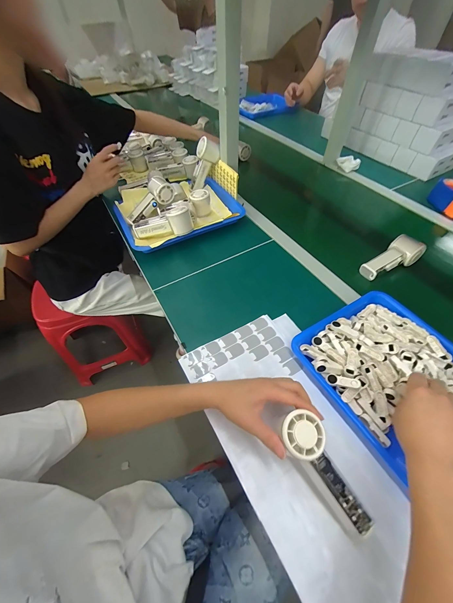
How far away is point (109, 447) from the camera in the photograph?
1018 mm

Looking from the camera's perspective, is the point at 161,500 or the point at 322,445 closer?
the point at 322,445

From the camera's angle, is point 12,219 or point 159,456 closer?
point 12,219

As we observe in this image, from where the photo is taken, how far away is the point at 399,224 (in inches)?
42.06

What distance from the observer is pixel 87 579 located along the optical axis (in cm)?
31.7

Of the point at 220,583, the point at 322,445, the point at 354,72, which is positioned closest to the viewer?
the point at 322,445

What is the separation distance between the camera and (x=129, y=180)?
0.952m

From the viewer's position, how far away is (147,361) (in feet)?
4.035

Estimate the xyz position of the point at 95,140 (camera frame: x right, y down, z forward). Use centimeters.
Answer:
(-40.7, -50.0, 77.2)

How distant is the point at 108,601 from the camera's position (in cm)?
30.9

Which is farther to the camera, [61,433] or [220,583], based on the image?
[220,583]

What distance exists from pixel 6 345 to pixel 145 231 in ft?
3.856

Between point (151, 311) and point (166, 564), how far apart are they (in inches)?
27.79

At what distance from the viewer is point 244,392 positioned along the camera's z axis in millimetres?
346

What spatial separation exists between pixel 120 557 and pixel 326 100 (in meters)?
1.967

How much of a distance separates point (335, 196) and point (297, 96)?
617mm

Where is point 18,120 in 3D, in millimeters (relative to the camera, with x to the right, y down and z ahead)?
(-464, -404, 553)

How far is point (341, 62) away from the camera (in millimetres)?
1013

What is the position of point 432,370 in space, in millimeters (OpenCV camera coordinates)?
(350, 119, 421)

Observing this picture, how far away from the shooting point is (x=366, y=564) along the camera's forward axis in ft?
0.958

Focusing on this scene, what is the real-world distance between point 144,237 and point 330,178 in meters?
0.818

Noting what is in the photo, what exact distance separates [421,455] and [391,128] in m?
1.038

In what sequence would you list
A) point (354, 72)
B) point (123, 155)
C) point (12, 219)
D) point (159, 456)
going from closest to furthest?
point (12, 219)
point (354, 72)
point (123, 155)
point (159, 456)
